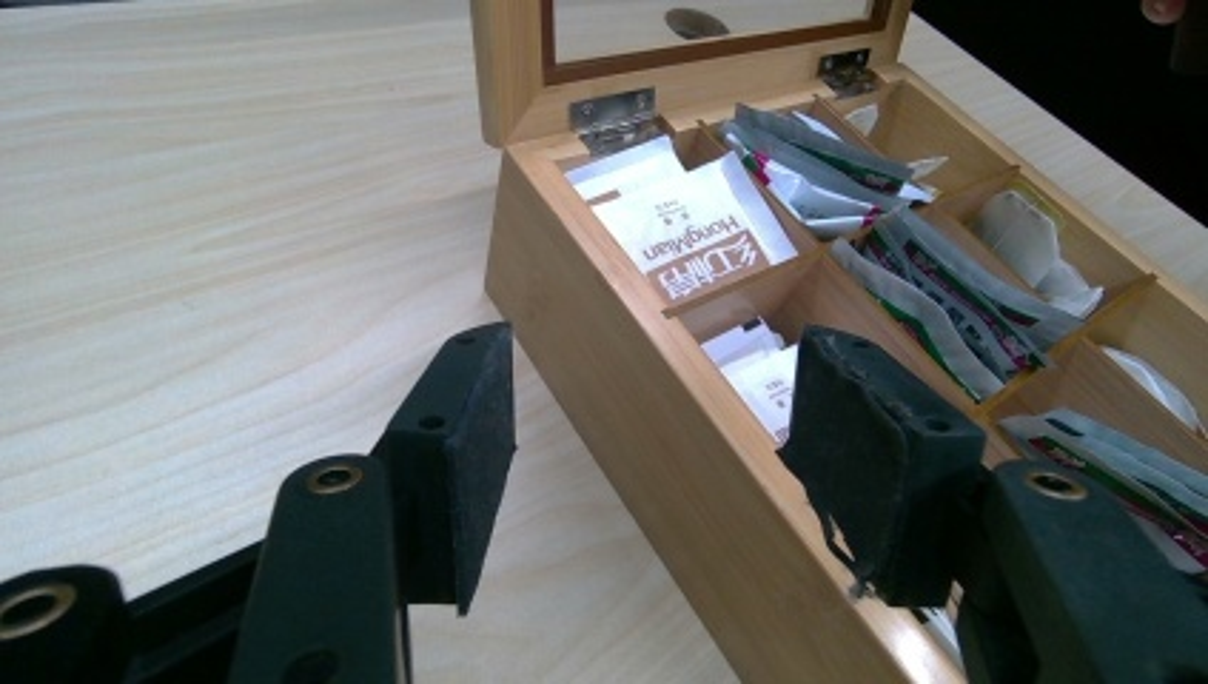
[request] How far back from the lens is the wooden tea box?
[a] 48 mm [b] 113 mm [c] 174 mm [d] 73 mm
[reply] [c]
